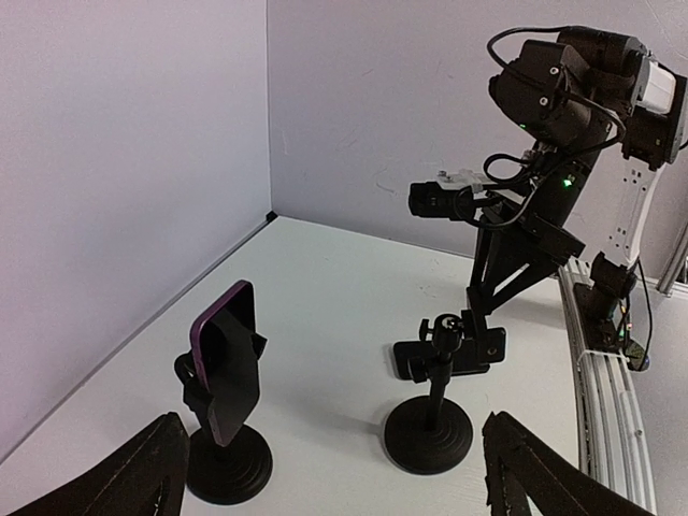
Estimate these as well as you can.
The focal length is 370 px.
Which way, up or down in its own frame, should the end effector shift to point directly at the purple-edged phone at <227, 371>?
down
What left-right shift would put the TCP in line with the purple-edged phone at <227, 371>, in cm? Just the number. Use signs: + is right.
-8.2
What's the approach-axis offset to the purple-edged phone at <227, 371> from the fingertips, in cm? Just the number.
13.8
